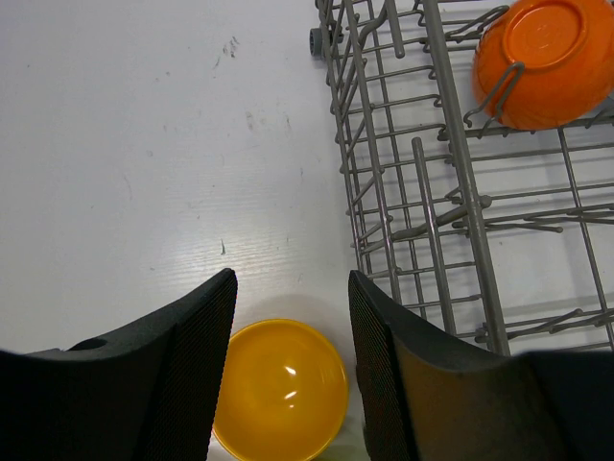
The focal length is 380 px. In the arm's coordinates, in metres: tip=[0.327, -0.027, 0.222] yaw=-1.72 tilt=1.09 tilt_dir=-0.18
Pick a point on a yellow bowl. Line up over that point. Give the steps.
Yellow bowl: at (282, 402)
Going straight down, the gripper lands at: (286, 296)
Gap right in the picture ≈ -0.001 m
Gap up in the picture ≈ -0.092 m
Picture right, in the arm's axes = (cos(yaw), sin(yaw)) = (cos(-1.72), sin(-1.72)) = (-0.149, -0.989)
Picture up, in the arm's axes = (-sin(yaw), cos(yaw)) = (0.989, -0.149)
Move = gap right × picture right + gap up × picture up = -0.001 × (-0.149, -0.989) + (-0.092) × (0.989, -0.149) = (-0.091, 0.015) m
Target = tip + move = (0.327, -0.027) + (-0.091, 0.015) = (0.236, -0.012) m
Length of the move = √((-0.091)² + 0.015²) = 0.092 m
Lined up before the move (within 0.02 m)? 0.092 ≥ 0.02, so no
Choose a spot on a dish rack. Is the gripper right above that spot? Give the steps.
Dish rack: at (478, 216)
Going straight down, the gripper lands at: (286, 296)
Gap right in the picture ≈ 0.068 m
Gap up in the picture ≈ 0.021 m
Picture right, in the arm's axes = (cos(yaw), sin(yaw)) = (cos(-1.72), sin(-1.72)) = (-0.149, -0.989)
Picture up, in the arm's axes = (-sin(yaw), cos(yaw)) = (0.989, -0.149)
Move = gap right × picture right + gap up × picture up = 0.068 × (-0.149, -0.989) + 0.021 × (0.989, -0.149) = (0.011, -0.070) m
Target = tip + move = (0.327, -0.027) + (0.011, -0.070) = (0.338, -0.097) m
Length of the move = √(0.011² + (-0.070)²) = 0.071 m
Lined up (within 0.02 m)? 0.071 ≥ 0.02, so no
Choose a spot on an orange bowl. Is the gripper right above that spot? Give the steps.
Orange bowl: at (561, 38)
Going straight down, the gripper lands at: (286, 296)
Gap right in the picture ≈ 0.200 m
Gap up in the picture ≈ 0.189 m
Picture right, in the arm's axes = (cos(yaw), sin(yaw)) = (cos(-1.72), sin(-1.72)) = (-0.149, -0.989)
Picture up, in the arm's axes = (-sin(yaw), cos(yaw)) = (0.989, -0.149)
Move = gap right × picture right + gap up × picture up = 0.200 × (-0.149, -0.989) + 0.189 × (0.989, -0.149) = (0.157, -0.226) m
Target = tip + move = (0.327, -0.027) + (0.157, -0.226) = (0.484, -0.253) m
Length of the move = √(0.157² + (-0.226)²) = 0.275 m
Lined up (within 0.02 m)? 0.275 ≥ 0.02, so no
